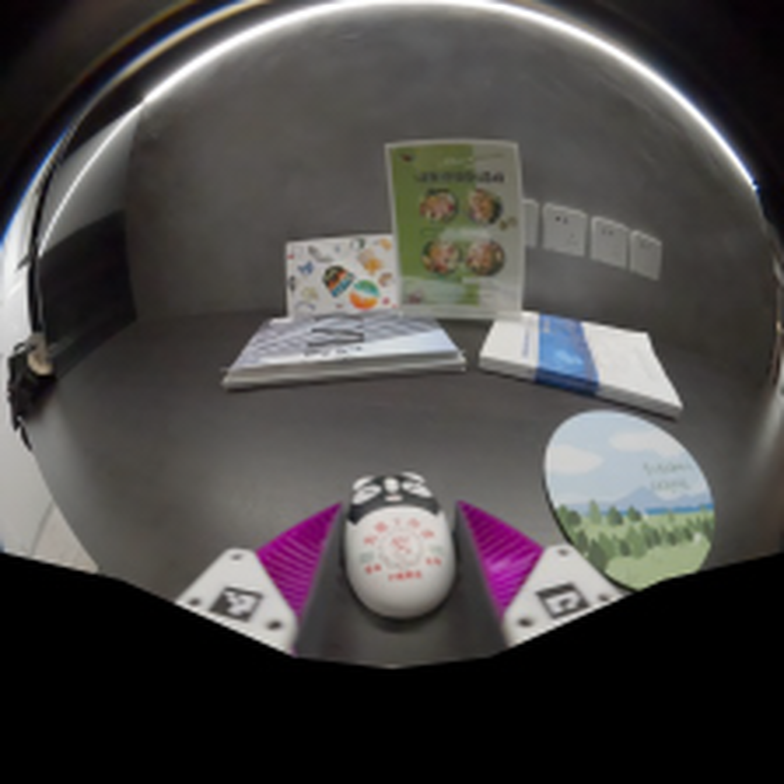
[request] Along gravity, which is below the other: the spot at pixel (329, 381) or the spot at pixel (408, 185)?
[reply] It's the spot at pixel (329, 381).
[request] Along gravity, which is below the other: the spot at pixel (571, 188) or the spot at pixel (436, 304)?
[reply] It's the spot at pixel (436, 304).
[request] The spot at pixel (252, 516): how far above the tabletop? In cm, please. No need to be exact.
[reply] Its height is 0 cm.
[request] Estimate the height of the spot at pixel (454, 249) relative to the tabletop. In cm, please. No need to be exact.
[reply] Its height is 13 cm.
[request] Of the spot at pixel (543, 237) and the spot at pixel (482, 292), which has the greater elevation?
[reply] The spot at pixel (543, 237) is higher.
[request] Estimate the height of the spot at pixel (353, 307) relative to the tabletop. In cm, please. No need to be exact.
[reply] Its height is 2 cm.
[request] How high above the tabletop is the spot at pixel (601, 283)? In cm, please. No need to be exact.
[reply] Its height is 10 cm.
